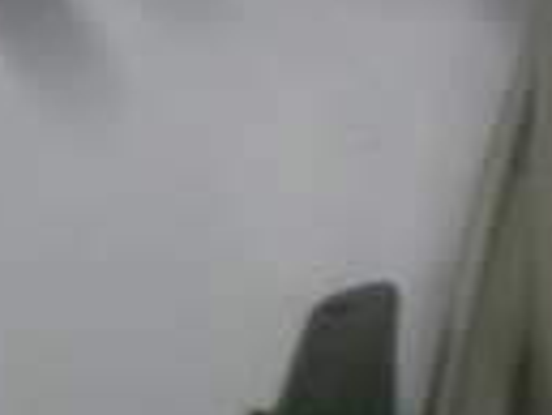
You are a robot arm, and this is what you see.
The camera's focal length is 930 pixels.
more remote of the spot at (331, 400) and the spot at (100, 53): The spot at (100, 53)
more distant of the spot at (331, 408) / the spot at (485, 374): The spot at (485, 374)
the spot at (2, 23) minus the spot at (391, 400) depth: 69 mm
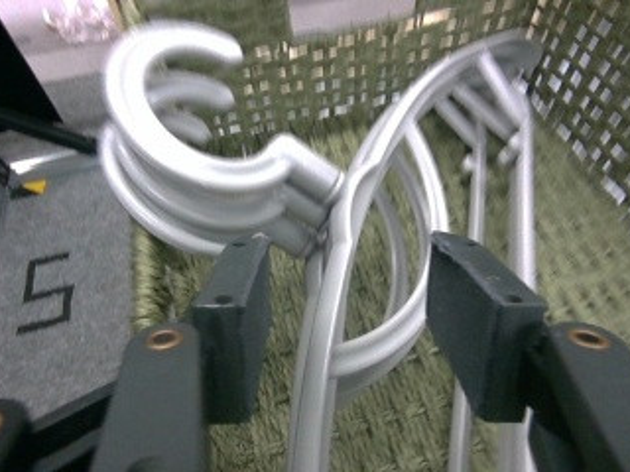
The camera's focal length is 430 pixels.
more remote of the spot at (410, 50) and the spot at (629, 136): The spot at (410, 50)
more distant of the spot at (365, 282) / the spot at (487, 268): The spot at (365, 282)
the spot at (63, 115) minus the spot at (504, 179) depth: 1053 mm
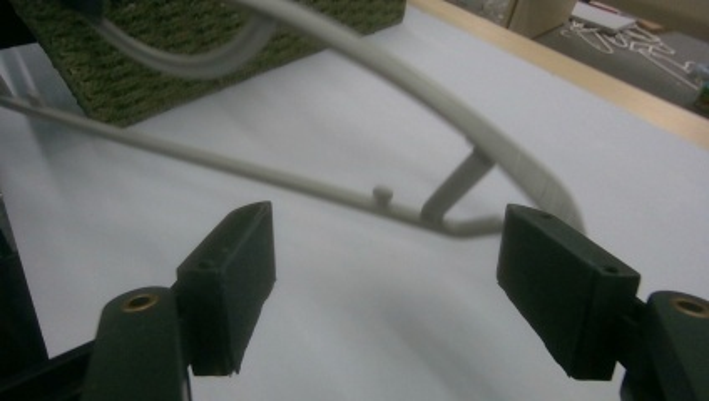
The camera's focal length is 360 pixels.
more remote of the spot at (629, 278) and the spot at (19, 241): The spot at (19, 241)
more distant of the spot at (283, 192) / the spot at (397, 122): The spot at (397, 122)
